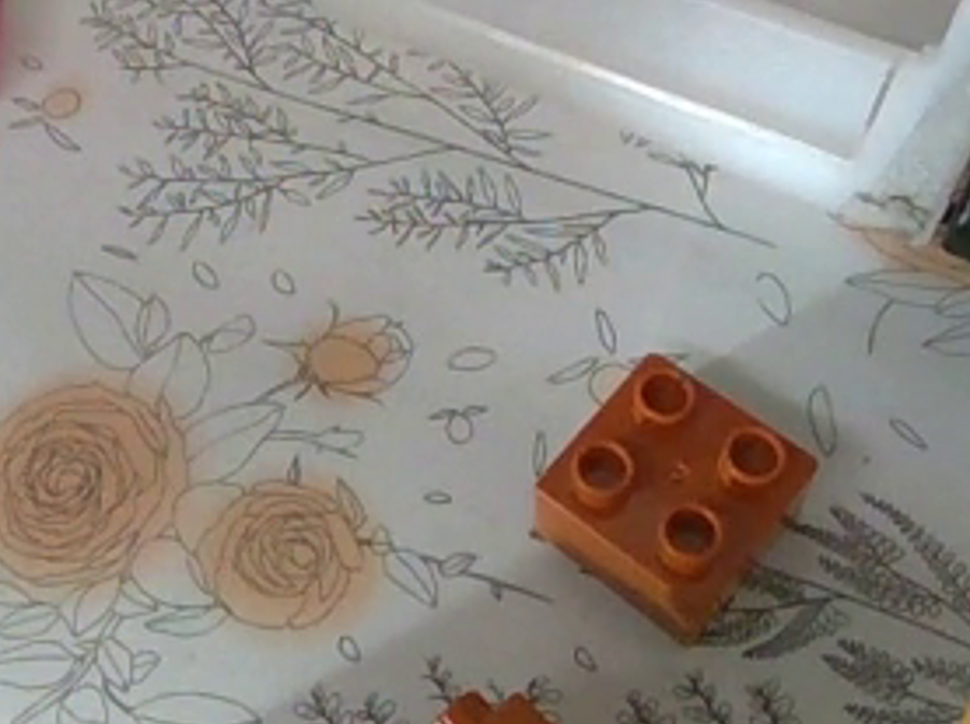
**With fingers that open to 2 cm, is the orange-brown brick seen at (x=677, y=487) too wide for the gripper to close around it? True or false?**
True.

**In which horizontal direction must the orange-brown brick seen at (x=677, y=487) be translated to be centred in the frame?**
Left.

